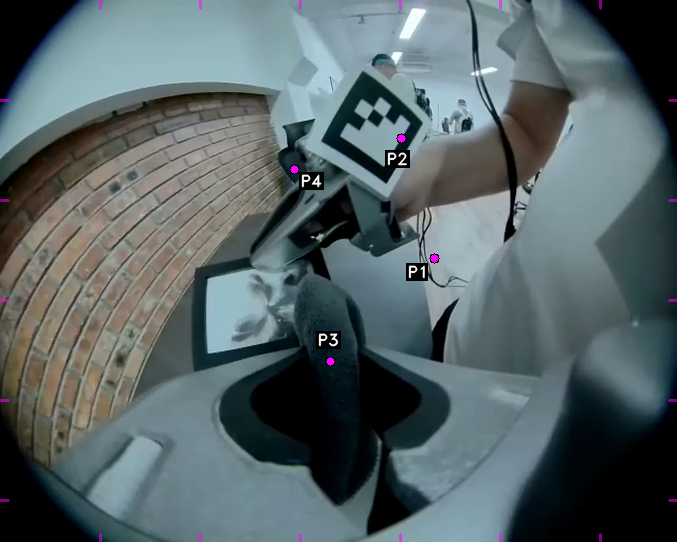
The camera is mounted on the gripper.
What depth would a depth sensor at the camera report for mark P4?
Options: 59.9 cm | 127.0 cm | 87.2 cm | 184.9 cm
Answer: 87.2 cm
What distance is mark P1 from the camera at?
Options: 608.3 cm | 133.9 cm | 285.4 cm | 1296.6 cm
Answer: 133.9 cm
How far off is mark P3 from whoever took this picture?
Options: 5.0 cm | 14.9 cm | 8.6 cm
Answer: 8.6 cm
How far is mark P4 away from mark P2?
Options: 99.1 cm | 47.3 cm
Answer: 99.1 cm
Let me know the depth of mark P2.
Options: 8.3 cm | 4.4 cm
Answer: 8.3 cm
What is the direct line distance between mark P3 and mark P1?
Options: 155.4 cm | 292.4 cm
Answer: 155.4 cm
